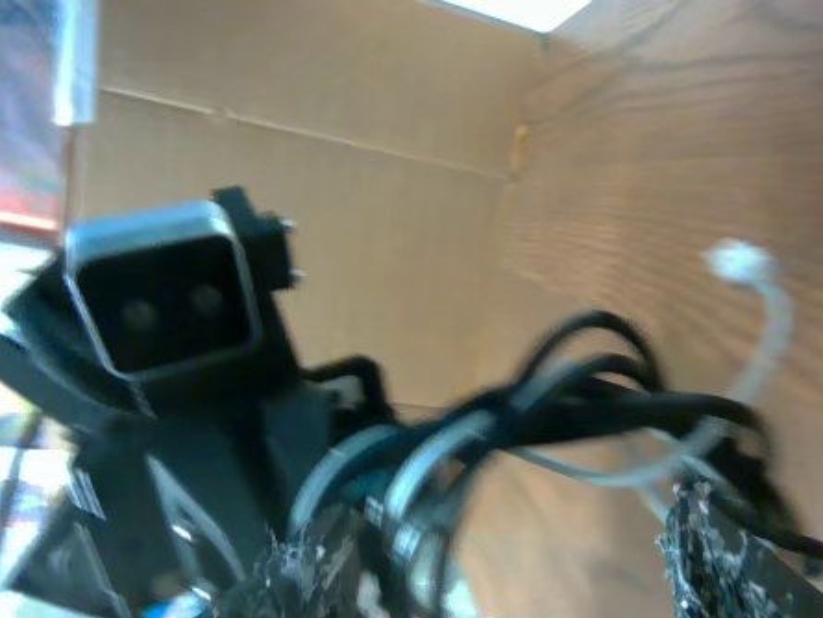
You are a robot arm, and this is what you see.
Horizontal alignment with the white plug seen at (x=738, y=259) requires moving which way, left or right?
right
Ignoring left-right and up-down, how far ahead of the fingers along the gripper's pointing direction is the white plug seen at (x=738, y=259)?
31.6 cm
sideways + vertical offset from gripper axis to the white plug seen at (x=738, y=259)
16.0 cm right, 5.3 cm down
